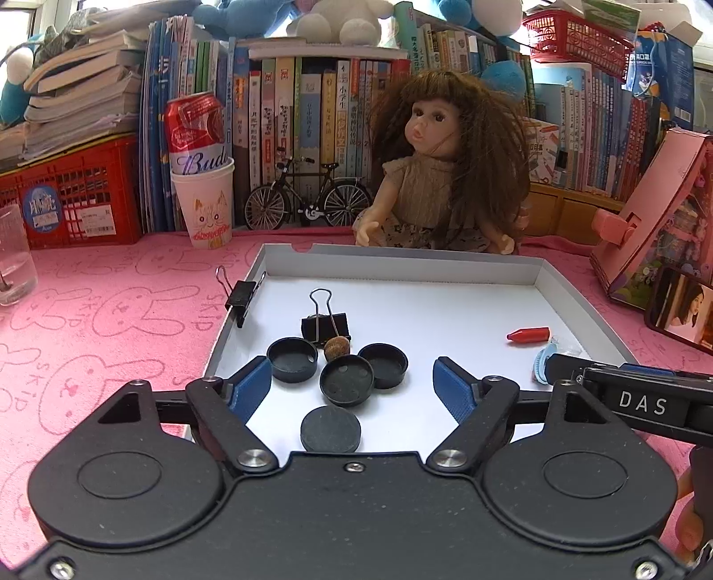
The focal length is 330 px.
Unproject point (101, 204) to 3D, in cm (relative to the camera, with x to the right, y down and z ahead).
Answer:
(-34.3, -10.5, 34.8)

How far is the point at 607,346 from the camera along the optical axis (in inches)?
8.55

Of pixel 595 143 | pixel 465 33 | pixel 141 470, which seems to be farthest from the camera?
pixel 595 143

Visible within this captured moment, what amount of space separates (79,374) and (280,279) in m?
0.201

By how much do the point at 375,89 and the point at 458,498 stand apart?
44.2cm

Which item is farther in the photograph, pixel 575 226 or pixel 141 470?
pixel 575 226

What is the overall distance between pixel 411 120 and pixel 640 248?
0.306 meters

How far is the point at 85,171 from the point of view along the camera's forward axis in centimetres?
32.0

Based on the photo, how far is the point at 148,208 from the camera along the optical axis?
39.0cm

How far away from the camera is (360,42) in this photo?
35.7 centimetres

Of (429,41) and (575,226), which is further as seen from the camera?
(575,226)

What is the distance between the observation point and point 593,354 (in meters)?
0.233

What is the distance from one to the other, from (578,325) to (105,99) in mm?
580

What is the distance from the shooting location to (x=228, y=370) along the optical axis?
0.626 ft

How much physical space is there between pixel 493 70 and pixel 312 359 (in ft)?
1.448

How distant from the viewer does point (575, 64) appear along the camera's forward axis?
379mm

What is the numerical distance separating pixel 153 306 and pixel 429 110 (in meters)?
0.332

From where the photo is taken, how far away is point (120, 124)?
302 millimetres

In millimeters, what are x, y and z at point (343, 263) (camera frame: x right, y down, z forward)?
(-11, -17, 314)

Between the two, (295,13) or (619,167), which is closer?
(295,13)

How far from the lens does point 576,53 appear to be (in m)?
0.367

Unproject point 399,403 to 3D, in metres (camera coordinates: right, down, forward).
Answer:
(0.028, 0.076, 0.197)

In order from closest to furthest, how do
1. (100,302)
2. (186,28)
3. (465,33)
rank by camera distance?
(100,302), (186,28), (465,33)
